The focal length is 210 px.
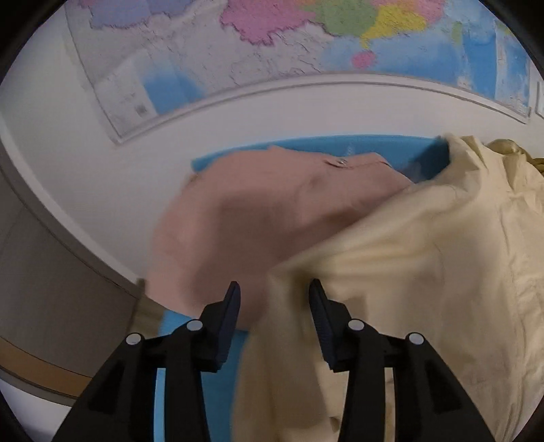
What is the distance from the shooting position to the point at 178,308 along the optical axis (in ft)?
0.669

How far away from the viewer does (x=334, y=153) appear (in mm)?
297

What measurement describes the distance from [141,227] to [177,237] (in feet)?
1.630

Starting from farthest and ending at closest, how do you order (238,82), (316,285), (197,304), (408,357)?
(238,82)
(197,304)
(316,285)
(408,357)

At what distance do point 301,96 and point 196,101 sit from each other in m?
0.165

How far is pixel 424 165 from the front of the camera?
10.64 inches

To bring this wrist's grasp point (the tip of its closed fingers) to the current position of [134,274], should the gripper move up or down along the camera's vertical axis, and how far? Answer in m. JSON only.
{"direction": "down", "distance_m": 0.212}

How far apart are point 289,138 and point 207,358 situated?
325mm

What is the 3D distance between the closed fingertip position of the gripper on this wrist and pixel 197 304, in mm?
109

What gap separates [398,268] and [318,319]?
8.4cm

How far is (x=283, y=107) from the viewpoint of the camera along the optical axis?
0.272 m

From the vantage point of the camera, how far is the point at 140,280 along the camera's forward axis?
1.131 m

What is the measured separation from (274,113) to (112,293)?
125.4 centimetres

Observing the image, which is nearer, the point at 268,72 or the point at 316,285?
the point at 316,285

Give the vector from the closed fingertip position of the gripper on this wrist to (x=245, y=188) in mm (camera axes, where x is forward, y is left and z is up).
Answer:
(111, 31, 88)

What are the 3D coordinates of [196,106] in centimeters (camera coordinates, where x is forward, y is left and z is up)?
(27.8, 12.3, 20.6)

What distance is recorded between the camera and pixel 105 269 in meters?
0.883

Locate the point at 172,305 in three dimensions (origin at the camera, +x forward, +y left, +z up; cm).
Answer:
(20.7, 11.2, -8.1)

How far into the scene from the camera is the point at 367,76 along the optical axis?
8.11 inches

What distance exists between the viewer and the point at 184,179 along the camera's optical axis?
41.8cm

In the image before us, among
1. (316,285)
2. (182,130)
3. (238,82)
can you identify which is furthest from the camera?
(182,130)

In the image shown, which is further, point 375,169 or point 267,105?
point 267,105

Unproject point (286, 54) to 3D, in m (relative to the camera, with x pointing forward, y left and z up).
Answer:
(0.201, -0.019, 0.237)

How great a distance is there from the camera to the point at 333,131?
0.956 feet

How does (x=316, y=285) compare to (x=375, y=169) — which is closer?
(x=316, y=285)

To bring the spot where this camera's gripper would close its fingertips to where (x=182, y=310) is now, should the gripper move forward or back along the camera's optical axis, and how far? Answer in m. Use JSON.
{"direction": "forward", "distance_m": 0.071}

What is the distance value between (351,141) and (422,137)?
13.2cm
